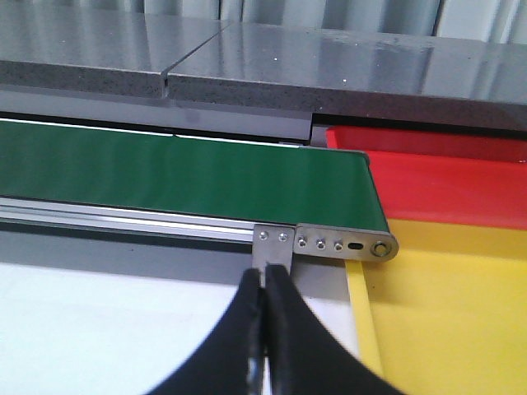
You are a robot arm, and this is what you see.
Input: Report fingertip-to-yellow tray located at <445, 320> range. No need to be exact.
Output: approx 269 millimeters
